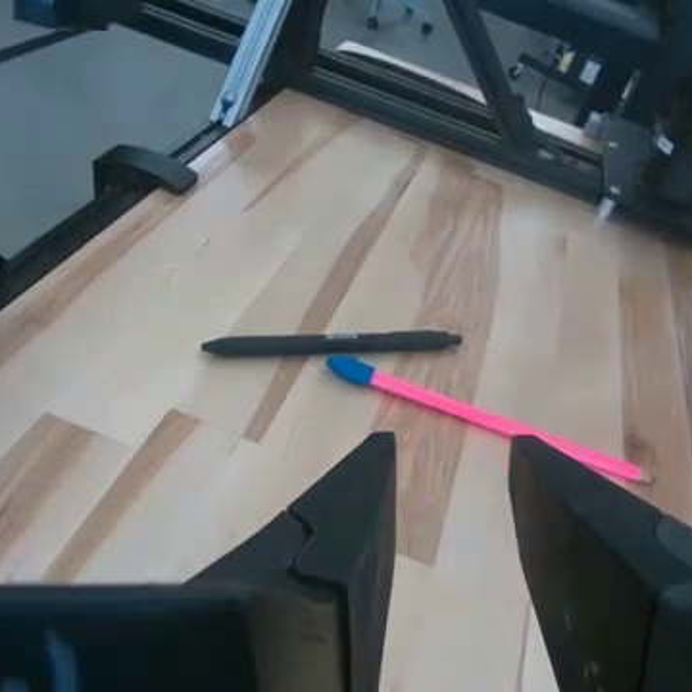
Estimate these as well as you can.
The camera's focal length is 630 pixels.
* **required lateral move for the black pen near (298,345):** Left
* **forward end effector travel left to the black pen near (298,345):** 209 millimeters
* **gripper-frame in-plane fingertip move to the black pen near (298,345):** 61 millimeters left / 55 millimeters down
